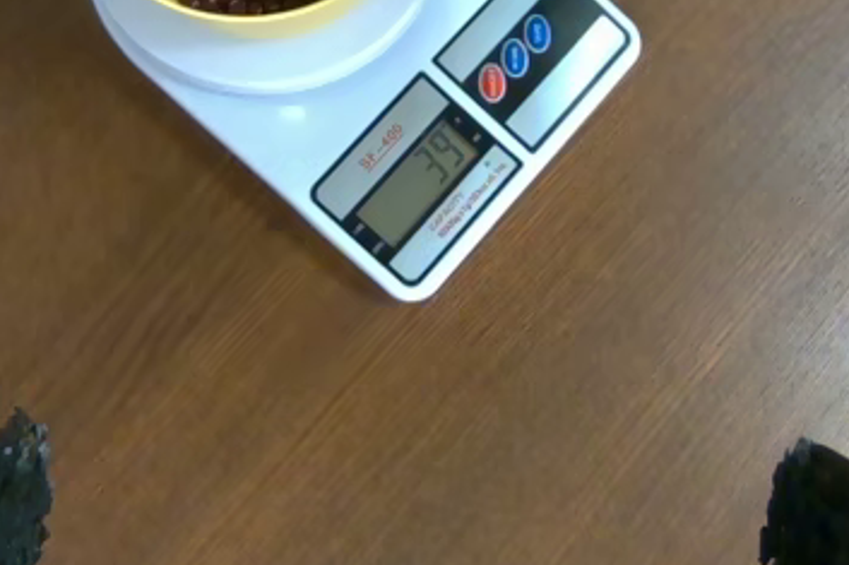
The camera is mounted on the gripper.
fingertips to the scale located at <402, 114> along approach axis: 8.8 inches.
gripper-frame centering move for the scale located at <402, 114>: Left: 0.3 inches and down: 1.3 inches.
